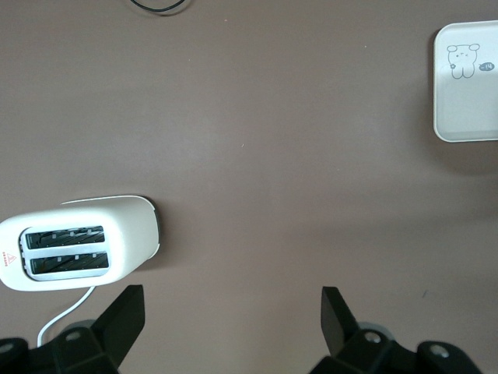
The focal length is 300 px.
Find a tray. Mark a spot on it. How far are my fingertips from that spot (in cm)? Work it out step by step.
Where the fingertips would meet: at (232, 304), depth ≈ 16.4 cm
Tray: at (467, 86), depth ≈ 57.5 cm
Ahead = object depth − fingertip depth = 57.5 − 16.4 = 41.1 cm
Right of the fingertips ≈ 42.6 cm
Down from the fingertips ≈ -26.1 cm
Total distance = √(ahead² + right² + down²) = √(41.1² + 42.6² + (-26.1)²) = 64.7 cm
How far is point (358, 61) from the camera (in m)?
0.585
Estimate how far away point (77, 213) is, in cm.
47.0
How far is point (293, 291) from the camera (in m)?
0.625
